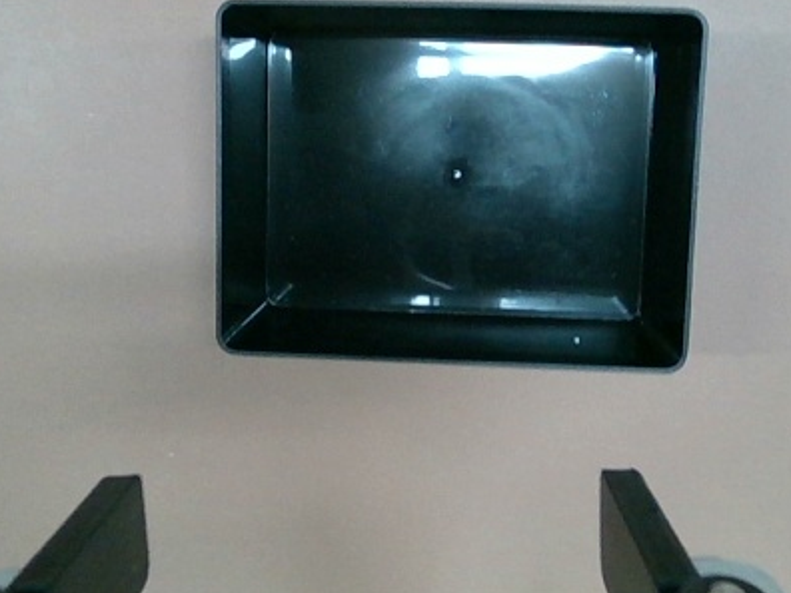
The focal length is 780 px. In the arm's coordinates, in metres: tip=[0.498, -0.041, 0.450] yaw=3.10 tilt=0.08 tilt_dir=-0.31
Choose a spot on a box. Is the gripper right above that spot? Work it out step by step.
Box: at (458, 190)
Where the gripper would land: (450, 226)
Error right in the image ≈ 0.007 m
Error up in the image ≈ 0.028 m
Image right, in the arm's axes = (cos(yaw), sin(yaw)) = (cos(3.10), sin(3.10)) = (-0.999, 0.042)
Image up, in the arm's axes = (-sin(yaw), cos(yaw)) = (-0.042, -0.999)
Move = error right · image right + error up · image up = 0.007 · (-0.999, 0.042) + 0.028 · (-0.042, -0.999) = (-0.008, -0.028) m
Goal = tip + move = (0.498, -0.041) + (-0.008, -0.028) = (0.490, -0.069) m
Length of the move = √((-0.008)² + (-0.028)²) = 0.029 m
Lined up (within 0.02 m)? 0.029 ≥ 0.02, so no
